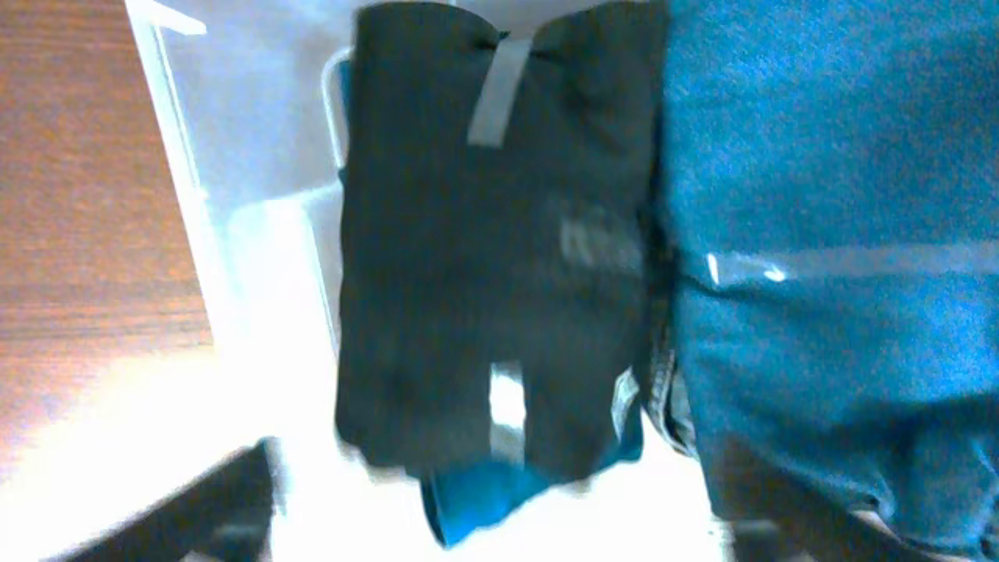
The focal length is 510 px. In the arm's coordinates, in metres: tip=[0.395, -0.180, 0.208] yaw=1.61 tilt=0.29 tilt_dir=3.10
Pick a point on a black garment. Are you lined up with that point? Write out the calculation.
Black garment: at (494, 275)
Spot straight below the gripper: (492, 331)
Offset right in the image ≈ 0.001 m
Offset up in the image ≈ 0.020 m
Image right, in the arm's axes = (cos(yaw), sin(yaw)) = (cos(1.61), sin(1.61)) = (-0.039, 0.999)
Image up, in the arm's axes = (-sin(yaw), cos(yaw)) = (-0.999, -0.039)
Move = offset right × image right + offset up × image up = 0.001 × (-0.039, 0.999) + 0.020 × (-0.999, -0.039) = (-0.020, 0.000) m
Goal = tip + move = (0.395, -0.180) + (-0.020, 0.000) = (0.375, -0.180) m
Distance to move = √((-0.020)² + 0.000²) = 0.02000 m
Lined up (within 0.02 m)? 0.02000 ≥ 0.02, so no
